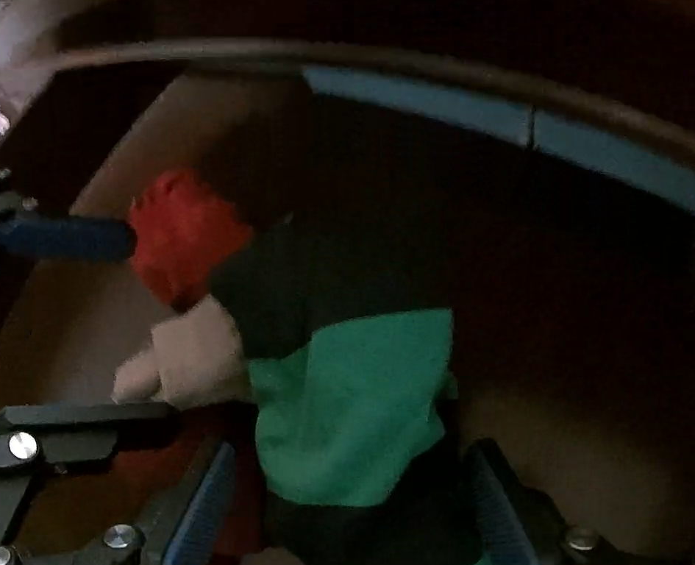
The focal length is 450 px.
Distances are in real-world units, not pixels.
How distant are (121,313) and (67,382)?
0.051m

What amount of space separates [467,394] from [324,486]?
0.076 m

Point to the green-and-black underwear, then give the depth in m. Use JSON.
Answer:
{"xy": [350, 412], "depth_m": 0.093}

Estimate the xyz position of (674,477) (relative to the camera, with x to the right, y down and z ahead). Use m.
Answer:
(0.117, 0.065, 0.118)

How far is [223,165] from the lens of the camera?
0.243 meters

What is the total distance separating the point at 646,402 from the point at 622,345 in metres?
0.024

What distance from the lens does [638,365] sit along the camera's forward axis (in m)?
0.140

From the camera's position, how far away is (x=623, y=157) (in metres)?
0.159

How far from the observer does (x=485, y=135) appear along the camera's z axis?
0.202 metres

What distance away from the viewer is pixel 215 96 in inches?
10.89

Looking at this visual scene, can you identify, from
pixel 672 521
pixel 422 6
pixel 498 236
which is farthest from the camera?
pixel 498 236

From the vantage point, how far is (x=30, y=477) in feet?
0.290

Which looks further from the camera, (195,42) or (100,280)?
(100,280)

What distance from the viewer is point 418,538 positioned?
93 mm

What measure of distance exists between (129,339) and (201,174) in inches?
3.96

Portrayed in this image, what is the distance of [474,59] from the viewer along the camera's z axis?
0.266ft

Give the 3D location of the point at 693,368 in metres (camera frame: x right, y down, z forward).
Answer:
(0.131, 0.029, 0.132)

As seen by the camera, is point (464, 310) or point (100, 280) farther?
point (100, 280)
